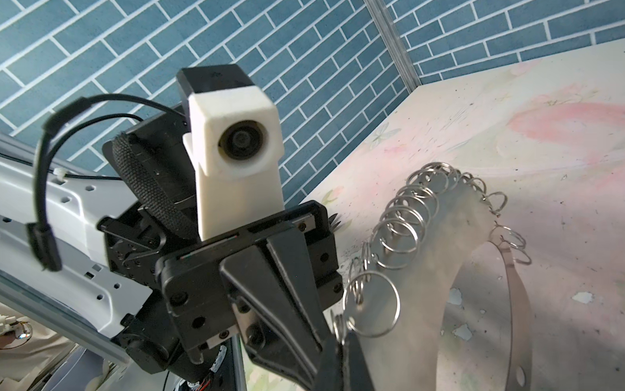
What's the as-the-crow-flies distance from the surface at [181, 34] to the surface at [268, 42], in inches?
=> 7.4 inches
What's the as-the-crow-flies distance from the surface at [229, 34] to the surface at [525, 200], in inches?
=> 26.1 inches
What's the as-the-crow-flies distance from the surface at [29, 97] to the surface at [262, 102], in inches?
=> 27.1 inches
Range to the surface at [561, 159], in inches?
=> 11.1 inches
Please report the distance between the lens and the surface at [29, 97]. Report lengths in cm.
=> 55.5 centimeters
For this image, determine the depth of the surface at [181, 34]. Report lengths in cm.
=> 61.0 centimeters
